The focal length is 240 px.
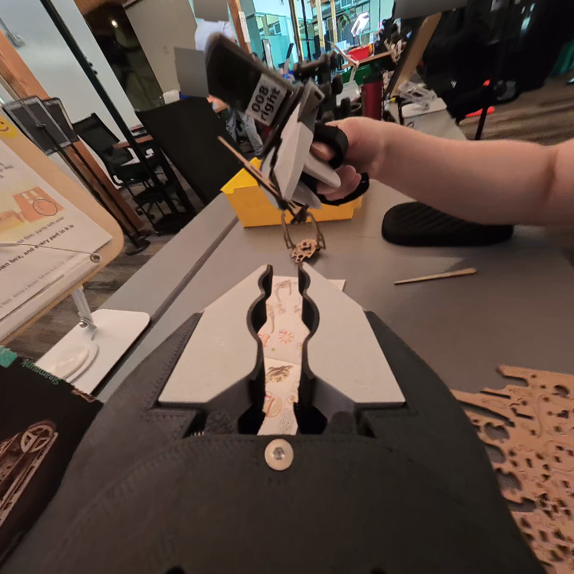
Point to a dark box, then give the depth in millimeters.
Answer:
(28, 450), 225 millimeters

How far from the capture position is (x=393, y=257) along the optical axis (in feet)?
1.285

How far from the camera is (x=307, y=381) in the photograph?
7.2 centimetres

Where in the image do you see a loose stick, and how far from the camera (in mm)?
[435, 276], 336 mm

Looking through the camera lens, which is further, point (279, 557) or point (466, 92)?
point (466, 92)

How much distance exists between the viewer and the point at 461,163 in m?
0.282

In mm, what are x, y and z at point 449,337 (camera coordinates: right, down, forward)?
(184, 57, 272)

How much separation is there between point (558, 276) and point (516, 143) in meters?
0.171

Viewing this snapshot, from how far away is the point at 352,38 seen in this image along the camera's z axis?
14.255 feet

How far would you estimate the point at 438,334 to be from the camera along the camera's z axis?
27.8 cm

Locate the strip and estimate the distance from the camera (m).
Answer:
(248, 167), 0.162 m

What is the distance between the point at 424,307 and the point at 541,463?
0.167m

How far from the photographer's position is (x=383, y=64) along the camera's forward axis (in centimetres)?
295.4

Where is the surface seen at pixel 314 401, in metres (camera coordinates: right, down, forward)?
(0.009, 0.035, 0.073)

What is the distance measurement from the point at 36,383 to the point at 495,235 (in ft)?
1.914

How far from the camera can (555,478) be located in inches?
6.87

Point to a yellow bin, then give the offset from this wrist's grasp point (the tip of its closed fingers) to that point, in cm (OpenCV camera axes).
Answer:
(257, 205), offset (-6.4, -16.8, 38.4)

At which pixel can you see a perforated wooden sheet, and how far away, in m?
(528, 435), 0.195 m

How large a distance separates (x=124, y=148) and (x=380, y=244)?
273.5 centimetres

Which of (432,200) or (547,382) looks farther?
(432,200)

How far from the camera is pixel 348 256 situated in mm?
421
